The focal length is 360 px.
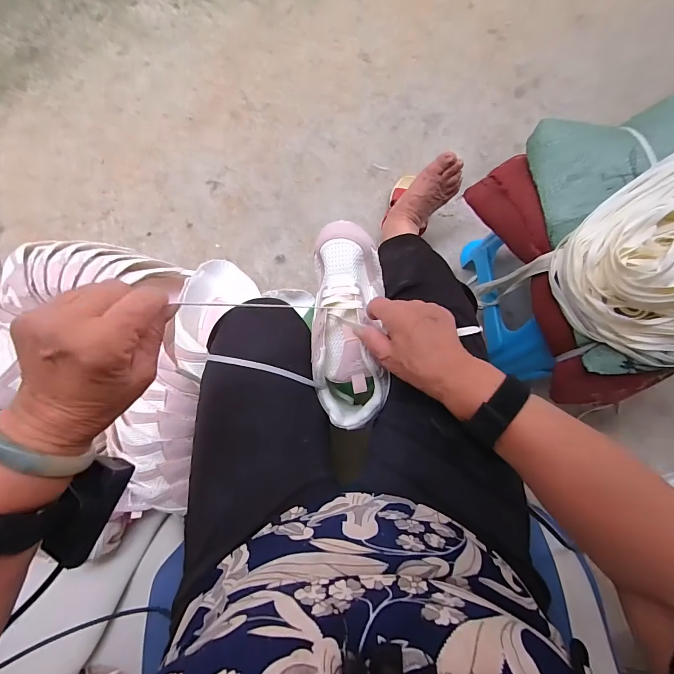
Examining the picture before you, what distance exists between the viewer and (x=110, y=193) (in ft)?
2.796

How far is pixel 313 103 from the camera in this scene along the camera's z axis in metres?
0.869

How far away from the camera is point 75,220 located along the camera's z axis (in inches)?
33.11

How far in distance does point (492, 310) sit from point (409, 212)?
0.780 ft

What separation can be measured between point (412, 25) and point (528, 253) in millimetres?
770

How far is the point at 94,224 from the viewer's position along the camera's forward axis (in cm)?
84.2

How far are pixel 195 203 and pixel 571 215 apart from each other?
749 mm

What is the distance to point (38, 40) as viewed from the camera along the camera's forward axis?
3.047 ft

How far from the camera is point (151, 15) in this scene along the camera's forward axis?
3.048ft

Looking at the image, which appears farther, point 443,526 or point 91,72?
point 91,72

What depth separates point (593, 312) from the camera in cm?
42.7

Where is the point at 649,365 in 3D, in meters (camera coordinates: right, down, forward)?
(0.378, 0.034, 0.436)

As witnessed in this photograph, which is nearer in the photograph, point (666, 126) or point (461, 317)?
point (461, 317)

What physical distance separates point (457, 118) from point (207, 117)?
59.8 centimetres

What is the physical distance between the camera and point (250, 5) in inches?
36.48

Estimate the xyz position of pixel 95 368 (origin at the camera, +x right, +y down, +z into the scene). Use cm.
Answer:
(-13.8, 1.8, 20.5)

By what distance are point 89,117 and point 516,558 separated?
47.17 inches

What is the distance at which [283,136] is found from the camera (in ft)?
2.799

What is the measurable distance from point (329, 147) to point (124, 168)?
49.4 centimetres

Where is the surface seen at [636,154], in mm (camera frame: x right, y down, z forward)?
(373, -227, 449)

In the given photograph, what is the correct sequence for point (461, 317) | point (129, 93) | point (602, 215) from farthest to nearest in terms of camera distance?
point (129, 93) > point (602, 215) > point (461, 317)

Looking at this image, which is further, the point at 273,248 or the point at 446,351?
the point at 273,248

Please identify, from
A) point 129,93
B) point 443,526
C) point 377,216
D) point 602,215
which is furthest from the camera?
point 129,93
